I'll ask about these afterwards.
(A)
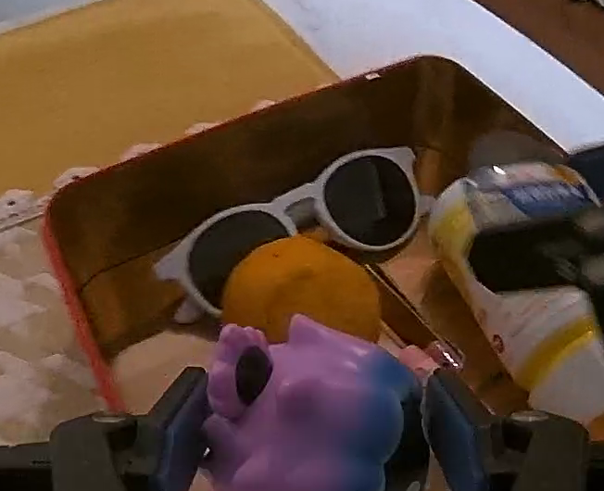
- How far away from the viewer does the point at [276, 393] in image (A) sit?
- About 12.5 centimetres
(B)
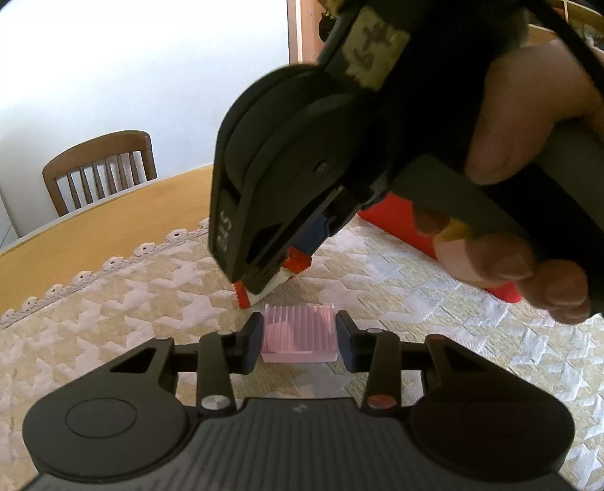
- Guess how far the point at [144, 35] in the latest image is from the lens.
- About 65.0 centimetres
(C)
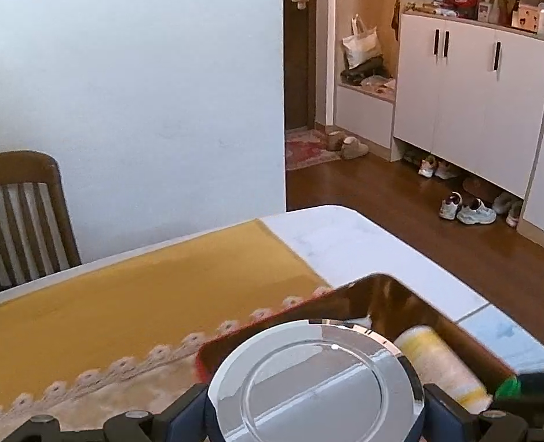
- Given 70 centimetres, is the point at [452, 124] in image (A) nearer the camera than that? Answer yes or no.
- Yes
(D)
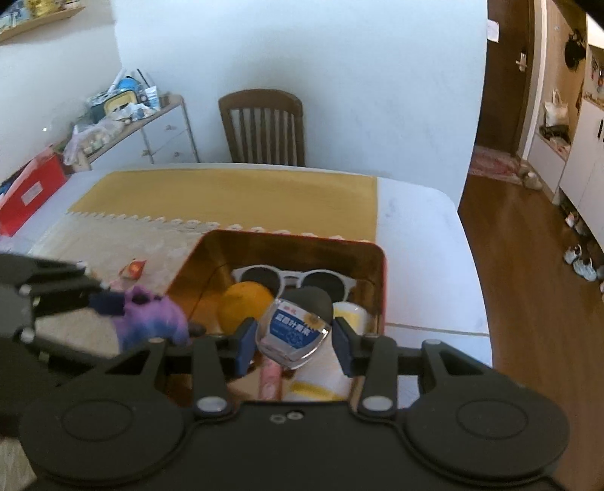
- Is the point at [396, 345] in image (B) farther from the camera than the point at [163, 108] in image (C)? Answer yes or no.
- No
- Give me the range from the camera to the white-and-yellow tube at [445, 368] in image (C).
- About 27.5 centimetres
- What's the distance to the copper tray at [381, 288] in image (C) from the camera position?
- About 36.1 centimetres
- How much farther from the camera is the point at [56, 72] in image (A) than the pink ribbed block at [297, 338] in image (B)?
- 24.7 centimetres
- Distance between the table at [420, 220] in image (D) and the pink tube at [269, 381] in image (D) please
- About 29.4 centimetres
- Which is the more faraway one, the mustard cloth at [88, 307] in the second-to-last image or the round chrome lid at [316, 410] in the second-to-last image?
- The mustard cloth
